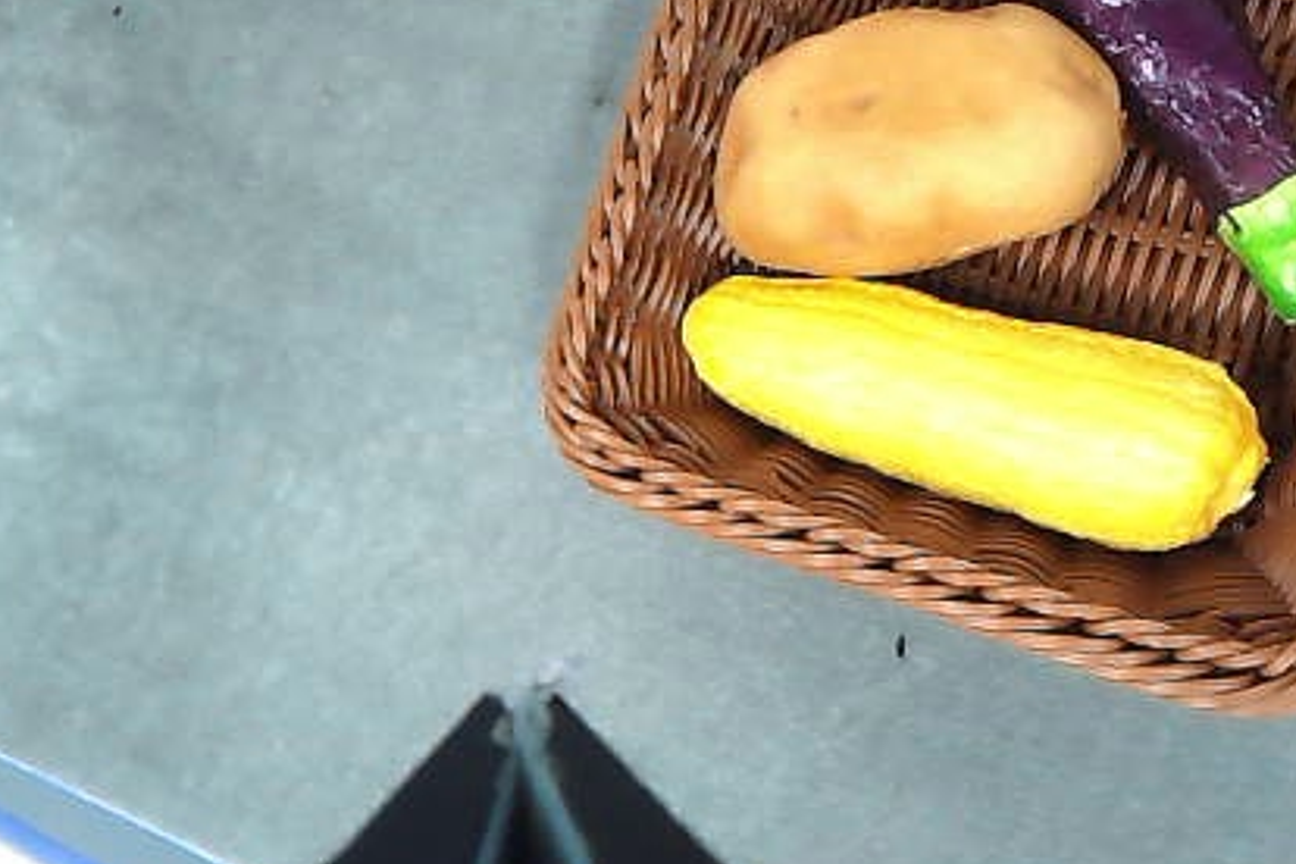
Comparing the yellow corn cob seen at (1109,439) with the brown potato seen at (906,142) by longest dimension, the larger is the yellow corn cob.
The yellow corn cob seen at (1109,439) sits 30.5 cm from the camera.
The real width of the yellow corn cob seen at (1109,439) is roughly 4.1 cm.
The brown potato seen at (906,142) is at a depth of 31.1 cm.
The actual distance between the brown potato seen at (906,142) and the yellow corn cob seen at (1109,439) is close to 7.8 cm.
